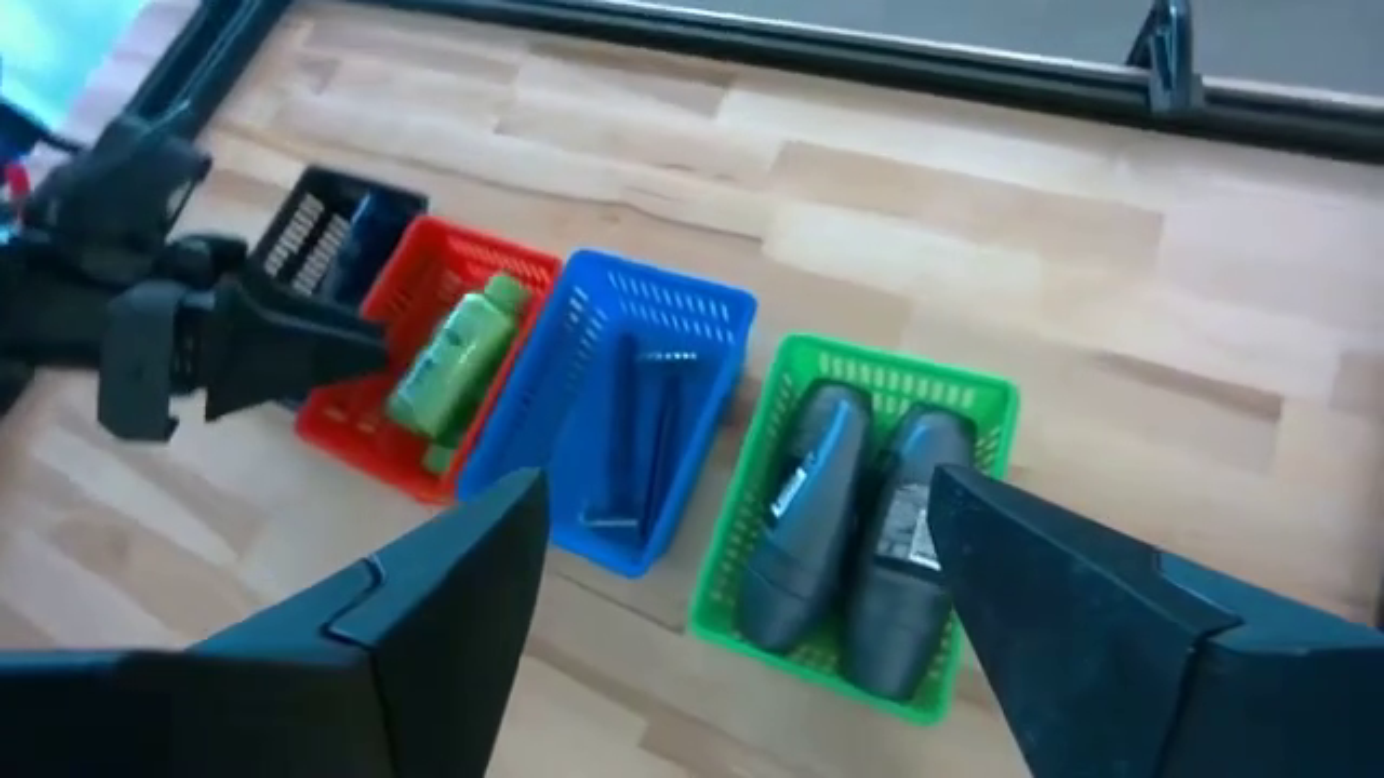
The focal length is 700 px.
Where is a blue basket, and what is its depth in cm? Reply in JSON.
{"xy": [647, 325], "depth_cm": 42.9}
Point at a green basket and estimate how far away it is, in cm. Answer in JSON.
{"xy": [736, 539], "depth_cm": 33.7}
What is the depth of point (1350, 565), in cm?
30.9
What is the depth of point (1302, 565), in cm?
31.3
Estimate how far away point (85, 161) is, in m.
0.29
